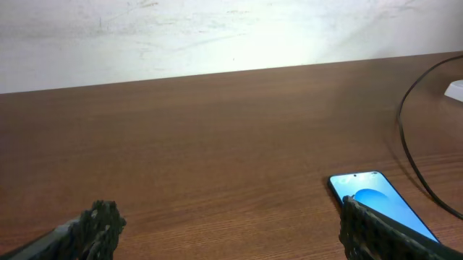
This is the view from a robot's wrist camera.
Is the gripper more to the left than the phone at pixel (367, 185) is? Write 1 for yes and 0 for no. 1
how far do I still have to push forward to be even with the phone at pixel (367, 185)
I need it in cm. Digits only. 16.6
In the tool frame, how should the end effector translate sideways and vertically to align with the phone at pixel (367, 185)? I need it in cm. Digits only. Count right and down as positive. (17.3, 12.2)
